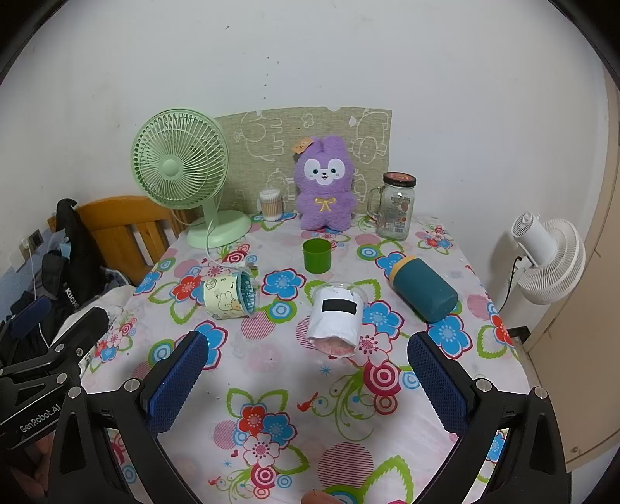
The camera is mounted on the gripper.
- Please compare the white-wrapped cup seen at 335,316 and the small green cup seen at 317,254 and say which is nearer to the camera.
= white-wrapped cup
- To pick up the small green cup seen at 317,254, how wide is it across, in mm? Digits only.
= 49
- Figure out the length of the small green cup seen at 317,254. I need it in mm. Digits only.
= 69
